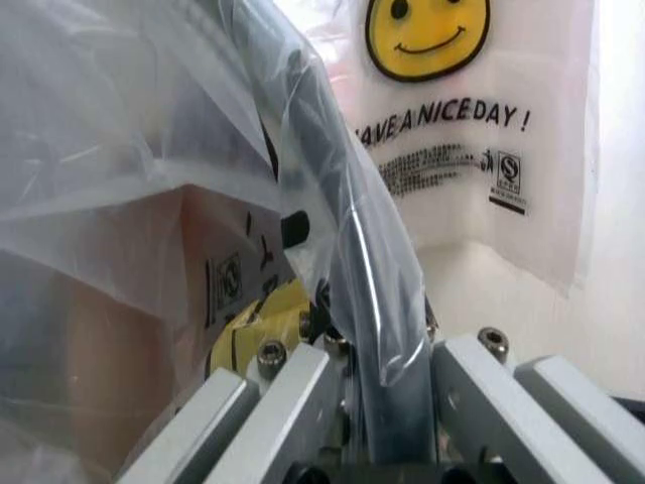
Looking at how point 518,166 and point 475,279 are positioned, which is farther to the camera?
point 475,279

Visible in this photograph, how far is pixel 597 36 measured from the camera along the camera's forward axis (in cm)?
21.1

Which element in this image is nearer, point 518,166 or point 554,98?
point 554,98

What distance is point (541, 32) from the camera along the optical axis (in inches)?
9.13

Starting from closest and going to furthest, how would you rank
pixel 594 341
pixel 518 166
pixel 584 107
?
pixel 584 107
pixel 518 166
pixel 594 341

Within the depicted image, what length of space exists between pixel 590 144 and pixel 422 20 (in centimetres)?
15.5

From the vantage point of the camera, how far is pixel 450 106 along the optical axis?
1.061 feet

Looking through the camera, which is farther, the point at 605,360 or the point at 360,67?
the point at 605,360

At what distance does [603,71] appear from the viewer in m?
0.27

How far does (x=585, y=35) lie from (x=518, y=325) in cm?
26.5

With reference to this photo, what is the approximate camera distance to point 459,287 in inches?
16.01

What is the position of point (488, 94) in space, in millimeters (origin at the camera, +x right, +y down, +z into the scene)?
(150, -99, 289)

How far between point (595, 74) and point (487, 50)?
3.18 inches

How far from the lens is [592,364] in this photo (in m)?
0.38

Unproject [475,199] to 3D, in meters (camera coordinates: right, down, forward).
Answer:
(0.163, -0.035, 0.342)

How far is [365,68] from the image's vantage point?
305mm

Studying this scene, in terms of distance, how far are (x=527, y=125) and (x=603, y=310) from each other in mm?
206

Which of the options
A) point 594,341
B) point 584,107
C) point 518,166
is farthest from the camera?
point 594,341

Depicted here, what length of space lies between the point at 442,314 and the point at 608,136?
0.724 ft

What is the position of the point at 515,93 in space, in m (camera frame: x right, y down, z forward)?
(0.159, -0.091, 0.264)

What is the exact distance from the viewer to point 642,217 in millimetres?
303

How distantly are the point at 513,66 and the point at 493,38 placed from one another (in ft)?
0.08

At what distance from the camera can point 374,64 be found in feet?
1.00
